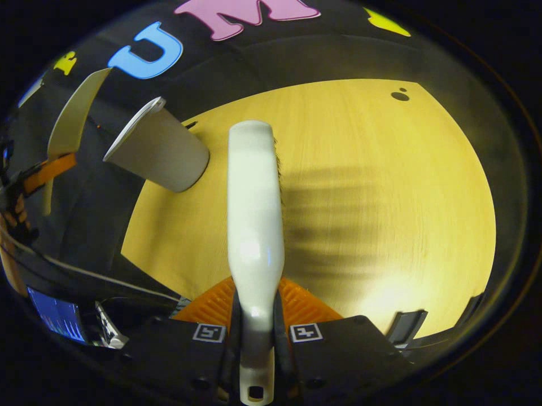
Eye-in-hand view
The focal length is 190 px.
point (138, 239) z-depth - 48.3 cm.
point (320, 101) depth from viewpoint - 39.8 cm.
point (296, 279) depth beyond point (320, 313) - 18.1 cm.
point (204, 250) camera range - 35.7 cm.
